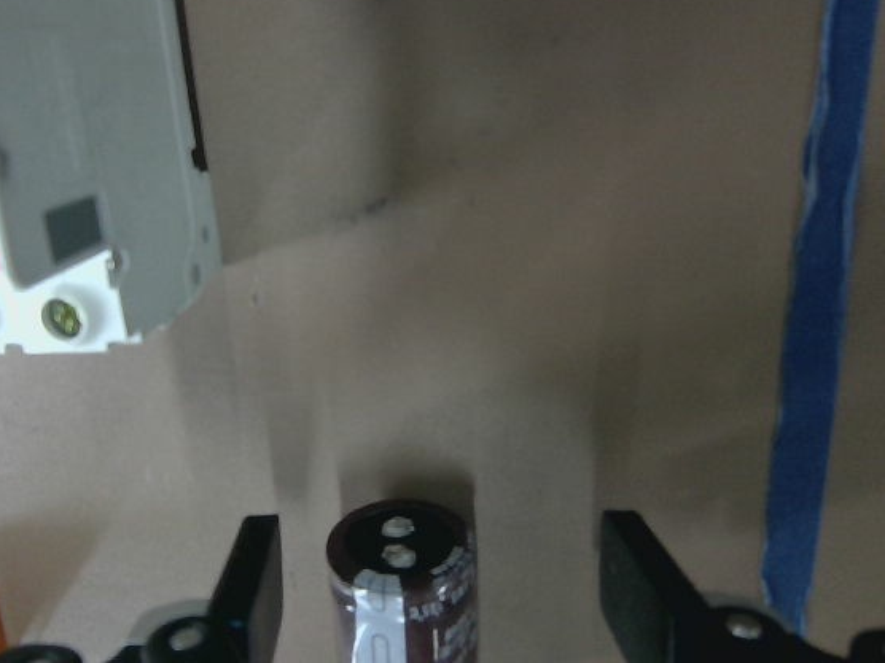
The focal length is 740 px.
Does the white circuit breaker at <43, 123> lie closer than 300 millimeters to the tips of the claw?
yes
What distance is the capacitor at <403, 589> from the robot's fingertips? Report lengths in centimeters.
2.3 centimeters
